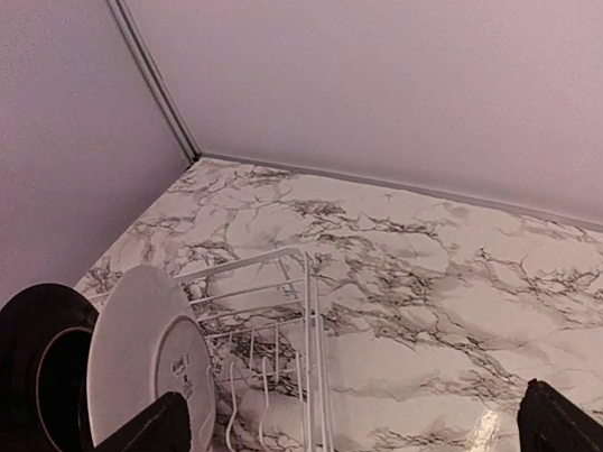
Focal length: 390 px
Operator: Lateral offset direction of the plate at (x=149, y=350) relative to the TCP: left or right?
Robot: left
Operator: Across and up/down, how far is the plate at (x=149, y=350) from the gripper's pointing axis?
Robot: left: 137 millimetres; down: 94 millimetres
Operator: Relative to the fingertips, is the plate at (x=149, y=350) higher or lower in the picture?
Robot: higher
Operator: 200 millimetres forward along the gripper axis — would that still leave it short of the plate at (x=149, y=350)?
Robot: no
